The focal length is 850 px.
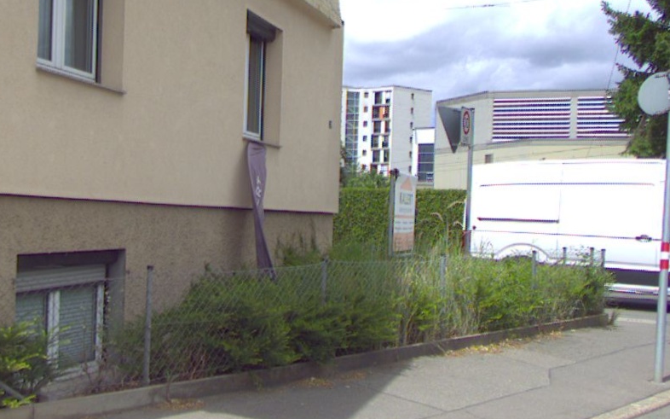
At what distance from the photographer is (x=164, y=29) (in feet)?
24.5

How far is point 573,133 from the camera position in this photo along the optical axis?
64345 millimetres

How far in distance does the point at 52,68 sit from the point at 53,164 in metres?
0.79

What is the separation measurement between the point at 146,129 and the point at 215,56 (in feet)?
5.27

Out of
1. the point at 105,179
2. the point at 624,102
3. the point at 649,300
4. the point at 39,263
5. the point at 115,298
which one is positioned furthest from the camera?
the point at 624,102

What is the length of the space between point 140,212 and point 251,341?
5.05ft

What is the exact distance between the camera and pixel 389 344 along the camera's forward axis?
8202 mm

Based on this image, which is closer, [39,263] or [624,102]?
[39,263]

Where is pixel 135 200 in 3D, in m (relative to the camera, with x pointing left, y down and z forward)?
(1.72, -0.08, 7.16)

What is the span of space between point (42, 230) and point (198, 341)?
1553 millimetres

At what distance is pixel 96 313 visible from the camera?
20.3ft

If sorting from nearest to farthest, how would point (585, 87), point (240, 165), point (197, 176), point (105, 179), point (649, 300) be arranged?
point (105, 179) < point (197, 176) < point (240, 165) < point (649, 300) < point (585, 87)

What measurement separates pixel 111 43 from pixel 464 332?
4.74m

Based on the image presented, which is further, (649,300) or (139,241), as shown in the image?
(649,300)

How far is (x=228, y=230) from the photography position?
9.10 meters

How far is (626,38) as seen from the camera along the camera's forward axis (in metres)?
28.0

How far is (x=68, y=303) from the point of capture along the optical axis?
6.85 m

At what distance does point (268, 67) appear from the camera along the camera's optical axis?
1054 centimetres

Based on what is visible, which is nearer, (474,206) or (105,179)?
(105,179)

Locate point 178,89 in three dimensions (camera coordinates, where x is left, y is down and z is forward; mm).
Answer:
(1460, -1085, 7792)

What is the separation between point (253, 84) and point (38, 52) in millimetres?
5075

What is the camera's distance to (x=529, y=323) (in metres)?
10.4

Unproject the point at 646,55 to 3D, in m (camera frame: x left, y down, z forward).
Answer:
(-9.03, -4.41, 27.81)
